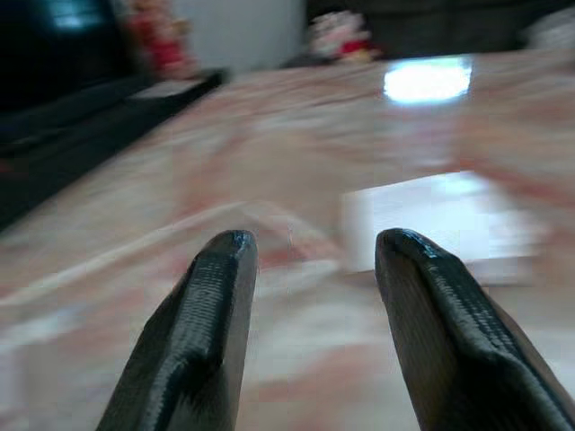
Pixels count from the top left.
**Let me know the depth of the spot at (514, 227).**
Looks like 24.9 centimeters.

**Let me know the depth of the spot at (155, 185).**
Looks like 39.1 centimeters.

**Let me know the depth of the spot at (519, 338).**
Looks like 5.8 centimeters.

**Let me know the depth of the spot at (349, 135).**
Looks like 44.1 centimeters.

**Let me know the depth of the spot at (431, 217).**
Looks like 23.8 centimeters.

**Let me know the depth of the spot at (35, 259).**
Looks like 29.2 centimeters.

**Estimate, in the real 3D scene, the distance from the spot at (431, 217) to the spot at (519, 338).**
~18.9 centimeters

